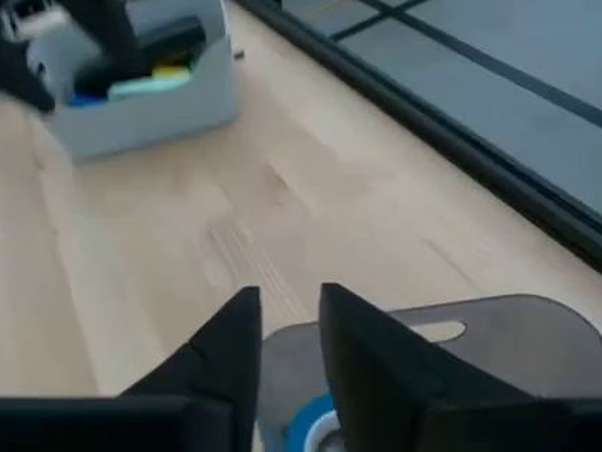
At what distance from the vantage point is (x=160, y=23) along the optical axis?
45.2 centimetres

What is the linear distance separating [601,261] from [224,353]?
0.969 feet

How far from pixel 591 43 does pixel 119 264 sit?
83.38 inches

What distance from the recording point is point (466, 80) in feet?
6.026

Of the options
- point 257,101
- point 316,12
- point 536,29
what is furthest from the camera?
point 316,12

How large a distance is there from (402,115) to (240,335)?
34.9cm

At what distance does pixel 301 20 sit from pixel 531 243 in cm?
33.8

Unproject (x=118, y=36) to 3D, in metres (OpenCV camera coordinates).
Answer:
(-0.108, -0.112, 0.258)

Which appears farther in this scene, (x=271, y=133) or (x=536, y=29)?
(x=536, y=29)

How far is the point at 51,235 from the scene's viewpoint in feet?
1.201

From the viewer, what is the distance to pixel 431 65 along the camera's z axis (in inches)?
75.48

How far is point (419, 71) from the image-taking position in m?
1.906

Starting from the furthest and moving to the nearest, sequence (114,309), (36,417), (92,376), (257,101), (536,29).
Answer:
(536,29), (257,101), (114,309), (92,376), (36,417)

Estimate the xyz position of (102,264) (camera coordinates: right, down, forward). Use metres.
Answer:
(-0.155, 0.030, 0.341)

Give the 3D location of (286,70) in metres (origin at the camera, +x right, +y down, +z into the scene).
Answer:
(-0.016, -0.162, 0.477)

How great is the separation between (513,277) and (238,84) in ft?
1.040

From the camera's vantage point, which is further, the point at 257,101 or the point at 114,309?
the point at 257,101

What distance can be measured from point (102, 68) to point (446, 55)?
70.41 inches

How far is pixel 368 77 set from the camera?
0.423 meters

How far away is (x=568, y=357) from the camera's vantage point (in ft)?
0.873

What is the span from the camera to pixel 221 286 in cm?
31.7

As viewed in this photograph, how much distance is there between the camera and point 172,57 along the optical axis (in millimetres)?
451

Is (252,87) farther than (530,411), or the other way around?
(252,87)
